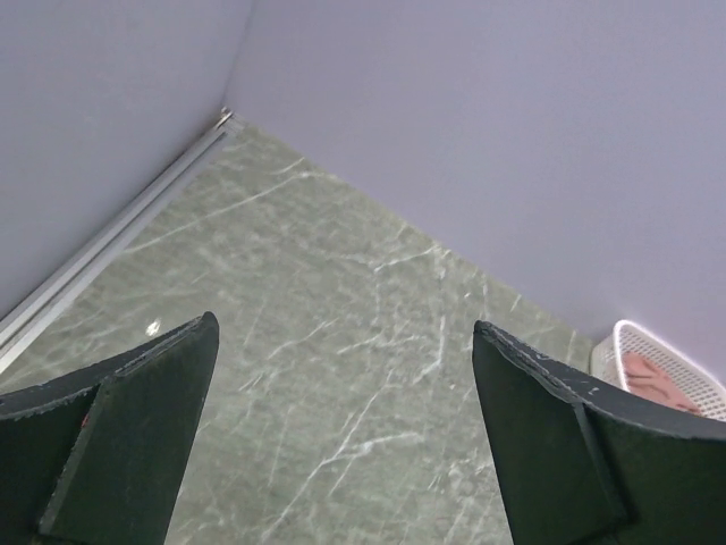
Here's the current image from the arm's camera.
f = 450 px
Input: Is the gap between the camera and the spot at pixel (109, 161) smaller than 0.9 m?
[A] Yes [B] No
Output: [A] Yes
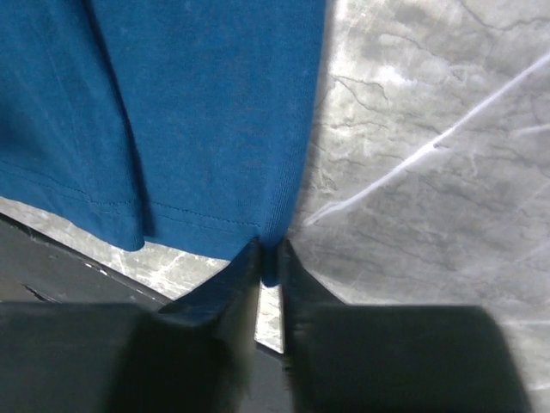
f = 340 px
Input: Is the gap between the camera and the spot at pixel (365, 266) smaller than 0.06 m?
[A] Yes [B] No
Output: [B] No
